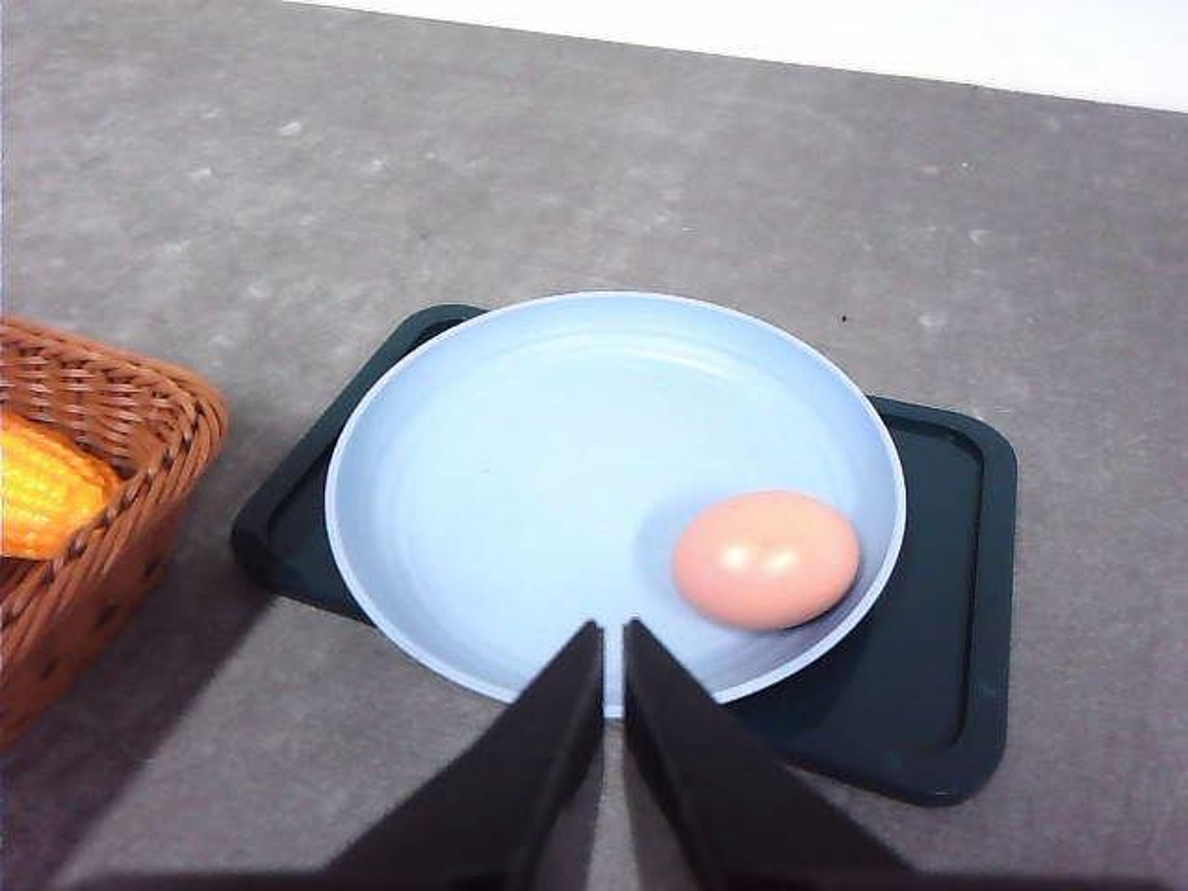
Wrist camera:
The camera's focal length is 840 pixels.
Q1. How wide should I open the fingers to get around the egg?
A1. The width across the egg works out to 57 mm.

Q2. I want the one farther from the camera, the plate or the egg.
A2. From the camera's viewpoint, the farther of the plate and the egg is the plate.

